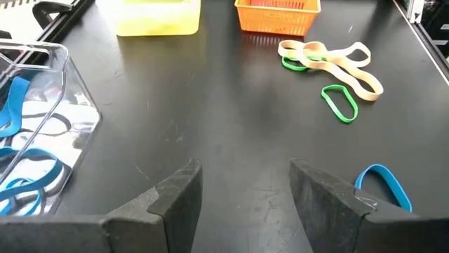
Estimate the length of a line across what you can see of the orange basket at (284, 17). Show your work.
Real size ≈ 13.7 cm
Opposite edges: (239, 17), (314, 17)
Size in the image = 314 − 239 = 75 px
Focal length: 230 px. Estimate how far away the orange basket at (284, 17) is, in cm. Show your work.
Distance from the camera = focal length × real size ÷ size in the image = 230 × 13.7 ÷ 75 = 42.0 cm
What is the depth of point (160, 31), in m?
0.451
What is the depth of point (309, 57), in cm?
39.4
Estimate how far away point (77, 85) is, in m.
0.286
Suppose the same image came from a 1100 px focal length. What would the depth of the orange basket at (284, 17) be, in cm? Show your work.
Distance from the camera = focal length × real size ÷ size in the image = 1100 × 13.7 ÷ 75 = 200.9 cm
